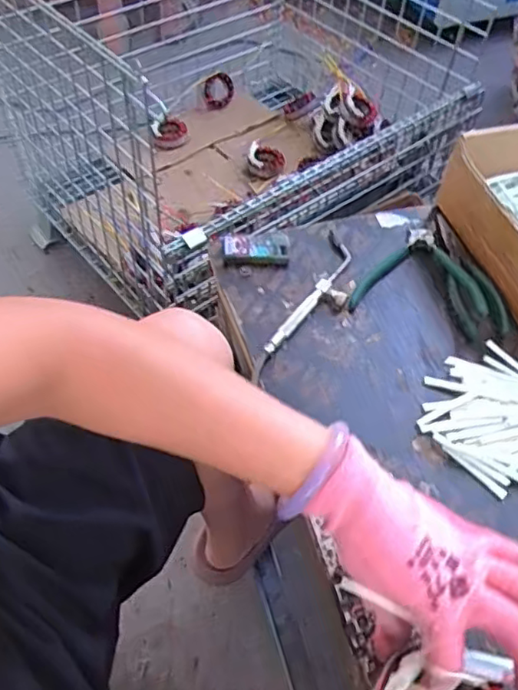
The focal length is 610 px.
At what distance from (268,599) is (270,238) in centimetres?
48.8

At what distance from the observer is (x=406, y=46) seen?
4.364 ft

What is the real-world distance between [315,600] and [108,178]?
817 mm

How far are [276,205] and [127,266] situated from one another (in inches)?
11.93

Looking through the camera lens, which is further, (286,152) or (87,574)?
(286,152)

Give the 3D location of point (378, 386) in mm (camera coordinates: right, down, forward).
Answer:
(106, 36, 548)

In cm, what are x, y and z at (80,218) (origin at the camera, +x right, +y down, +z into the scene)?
(-37.4, -26.6, 126.8)

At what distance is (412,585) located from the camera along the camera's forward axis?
0.36 metres

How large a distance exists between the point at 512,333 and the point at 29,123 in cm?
102.5

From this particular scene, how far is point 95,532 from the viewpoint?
482 mm

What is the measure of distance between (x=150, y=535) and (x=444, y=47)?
1214mm

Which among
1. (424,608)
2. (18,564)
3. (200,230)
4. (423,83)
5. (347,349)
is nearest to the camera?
(424,608)

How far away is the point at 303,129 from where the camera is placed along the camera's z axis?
148.4cm

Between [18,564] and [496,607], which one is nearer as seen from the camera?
[496,607]

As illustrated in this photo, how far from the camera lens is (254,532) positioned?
2.628 feet

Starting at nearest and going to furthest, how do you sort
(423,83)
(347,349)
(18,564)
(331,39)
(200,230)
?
(18,564), (347,349), (200,230), (423,83), (331,39)

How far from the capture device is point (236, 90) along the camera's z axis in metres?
1.61

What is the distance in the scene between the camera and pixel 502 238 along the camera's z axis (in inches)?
22.83

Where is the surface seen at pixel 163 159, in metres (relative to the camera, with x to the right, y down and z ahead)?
(-0.227, -0.442, 1.440)

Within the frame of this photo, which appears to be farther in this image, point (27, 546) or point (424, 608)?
point (27, 546)

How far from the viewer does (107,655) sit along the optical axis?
0.52m

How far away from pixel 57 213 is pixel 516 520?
113.9 cm

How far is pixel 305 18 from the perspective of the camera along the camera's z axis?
4.933 ft
